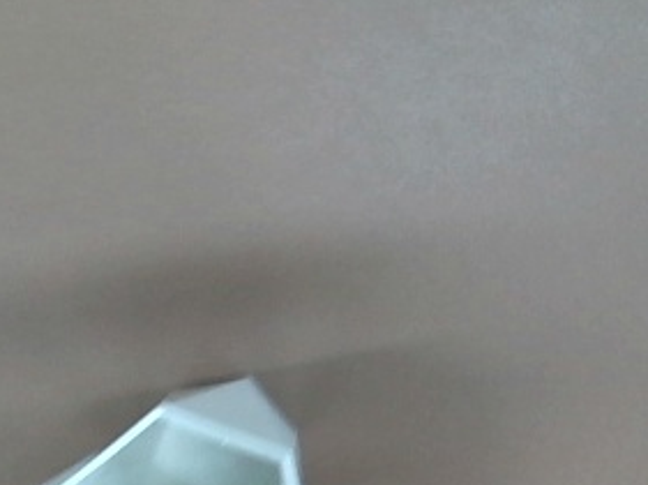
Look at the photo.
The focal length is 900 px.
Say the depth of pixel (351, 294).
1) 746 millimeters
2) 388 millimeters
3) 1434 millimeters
2

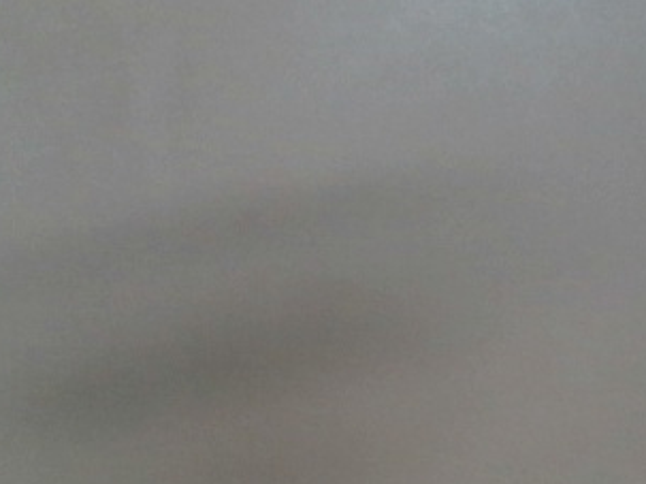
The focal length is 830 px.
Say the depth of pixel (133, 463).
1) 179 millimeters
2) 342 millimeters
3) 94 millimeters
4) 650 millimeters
4

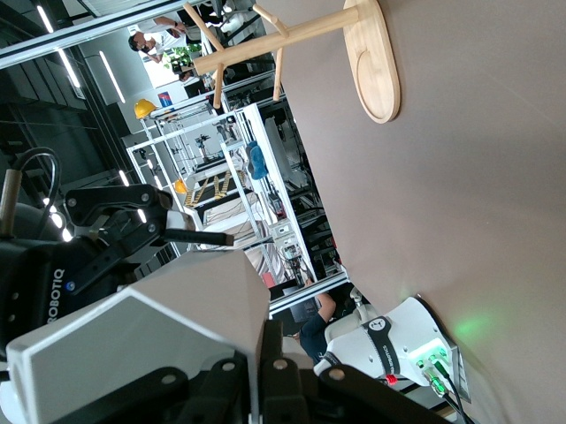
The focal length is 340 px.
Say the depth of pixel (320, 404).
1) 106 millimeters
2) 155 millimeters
1

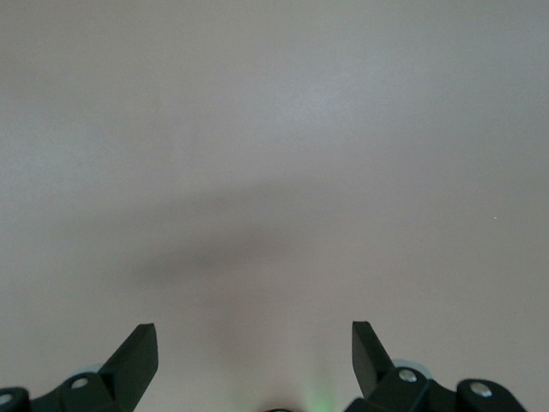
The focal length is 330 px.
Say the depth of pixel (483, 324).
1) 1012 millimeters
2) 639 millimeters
2

